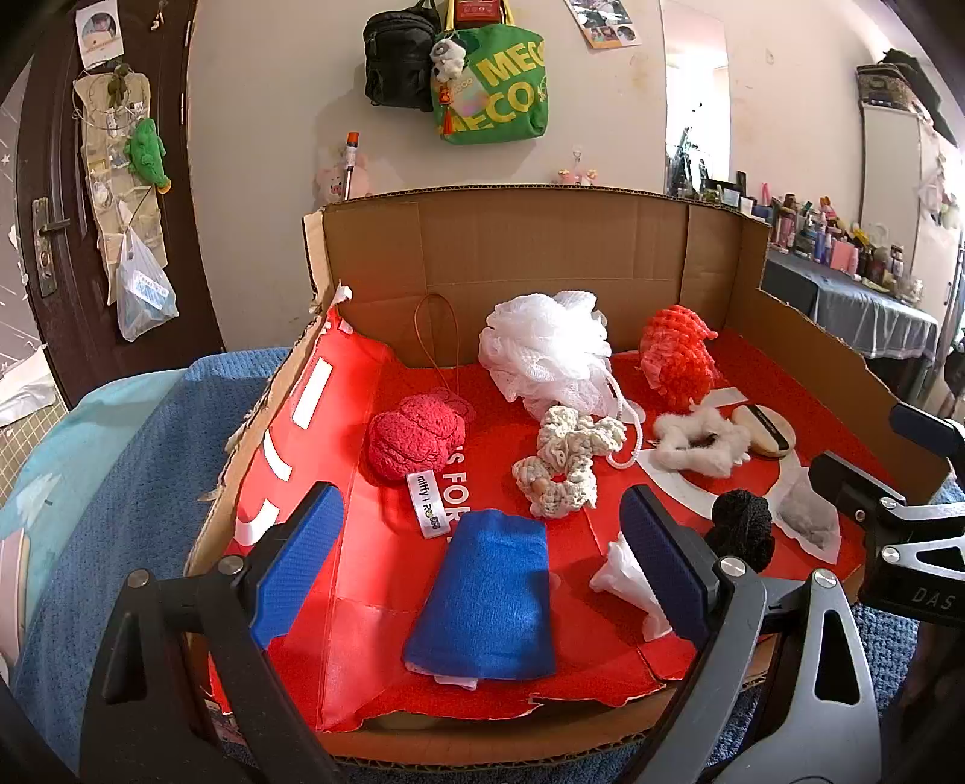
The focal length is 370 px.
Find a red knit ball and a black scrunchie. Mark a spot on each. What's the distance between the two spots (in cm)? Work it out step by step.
Red knit ball: at (413, 438), depth ≈ 18.1 cm
Black scrunchie: at (741, 531), depth ≈ 11.9 cm
Difference across the image ≈ 14.8 cm
Depth difference = 18.1 - 11.9 = 6.2 cm
Total distance = √(difference across the image² + depth difference²) = √(14.8² + 6.2²) = 16.0 cm
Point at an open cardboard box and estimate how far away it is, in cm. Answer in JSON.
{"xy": [500, 254], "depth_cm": 25.1}
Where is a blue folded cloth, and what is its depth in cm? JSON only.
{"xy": [488, 594], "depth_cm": 12.1}
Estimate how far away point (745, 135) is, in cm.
89.8
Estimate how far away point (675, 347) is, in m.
0.225
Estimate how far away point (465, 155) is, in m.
1.001
